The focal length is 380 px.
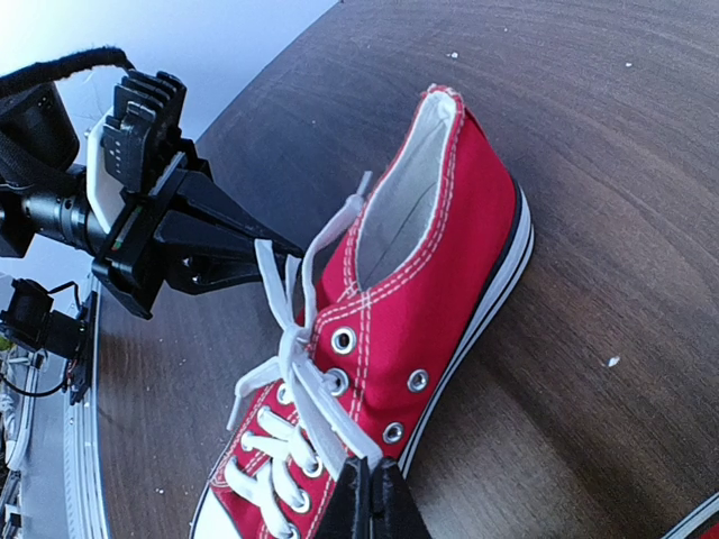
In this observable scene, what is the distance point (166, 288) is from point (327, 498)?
31.7 cm

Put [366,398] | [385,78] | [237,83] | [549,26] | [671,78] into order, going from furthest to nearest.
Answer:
[237,83], [385,78], [549,26], [671,78], [366,398]

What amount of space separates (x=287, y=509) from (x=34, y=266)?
76.9 cm

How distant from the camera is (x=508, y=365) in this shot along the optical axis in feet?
0.488

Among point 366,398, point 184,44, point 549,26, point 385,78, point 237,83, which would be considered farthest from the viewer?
point 237,83

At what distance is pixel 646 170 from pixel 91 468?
21.74 inches

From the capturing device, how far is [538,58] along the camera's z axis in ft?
0.709

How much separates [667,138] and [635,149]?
0.021 m

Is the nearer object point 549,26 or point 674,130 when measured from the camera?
point 674,130

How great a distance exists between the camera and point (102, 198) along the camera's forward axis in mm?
155

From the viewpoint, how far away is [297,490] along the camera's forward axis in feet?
0.397

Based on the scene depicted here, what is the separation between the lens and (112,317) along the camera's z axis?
1.425 ft

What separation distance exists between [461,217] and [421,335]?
43mm

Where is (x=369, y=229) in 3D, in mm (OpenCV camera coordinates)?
(2, -15, 148)

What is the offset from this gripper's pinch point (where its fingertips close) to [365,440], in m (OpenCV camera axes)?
(-0.001, -0.008, 0.004)

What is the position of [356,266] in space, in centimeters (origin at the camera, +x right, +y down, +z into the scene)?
(-0.3, 0.0, 14.4)

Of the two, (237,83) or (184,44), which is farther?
(237,83)

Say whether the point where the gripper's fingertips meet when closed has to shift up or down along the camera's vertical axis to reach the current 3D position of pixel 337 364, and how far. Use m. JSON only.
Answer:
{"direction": "up", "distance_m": 0.021}

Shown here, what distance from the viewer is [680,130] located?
140 mm

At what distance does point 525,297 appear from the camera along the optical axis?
0.158 meters

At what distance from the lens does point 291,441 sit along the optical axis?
0.431 feet

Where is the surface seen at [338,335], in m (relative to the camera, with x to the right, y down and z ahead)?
(-0.009, 0.023, 0.130)

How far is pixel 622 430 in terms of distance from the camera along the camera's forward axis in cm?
11.0

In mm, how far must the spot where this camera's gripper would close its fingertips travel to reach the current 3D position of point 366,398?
32

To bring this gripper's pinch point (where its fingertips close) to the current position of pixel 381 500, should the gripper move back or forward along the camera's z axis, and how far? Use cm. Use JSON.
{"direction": "back", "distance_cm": 2.1}

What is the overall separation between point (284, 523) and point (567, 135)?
227mm

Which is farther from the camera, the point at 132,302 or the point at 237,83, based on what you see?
the point at 237,83
